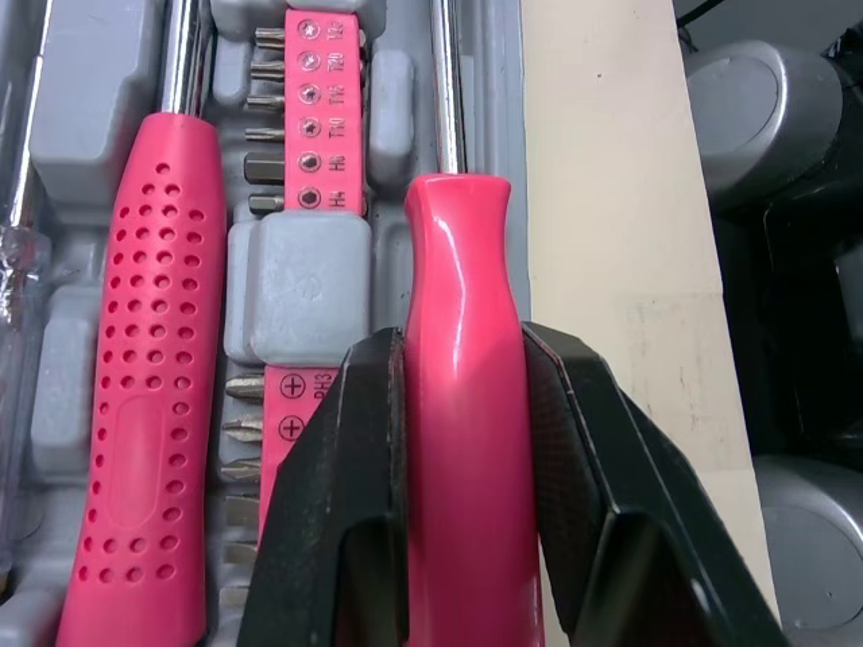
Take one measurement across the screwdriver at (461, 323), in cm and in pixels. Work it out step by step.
True span ≈ 1.9 cm
Opposite edges: (408, 324), (520, 323)
Span in the image = √((520 - 408)² + (324 - 323)²) = 112 px
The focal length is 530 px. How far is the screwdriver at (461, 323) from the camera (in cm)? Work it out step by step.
Depth = focal length × true span / span in the image = 530 × 1.9 / 112 = 9.0 cm
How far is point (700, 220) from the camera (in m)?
0.134
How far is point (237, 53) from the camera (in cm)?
11.5
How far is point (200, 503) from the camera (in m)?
0.095
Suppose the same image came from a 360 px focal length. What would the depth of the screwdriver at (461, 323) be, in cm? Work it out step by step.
Depth = focal length × true span / span in the image = 360 × 1.9 / 112 = 6.1 cm
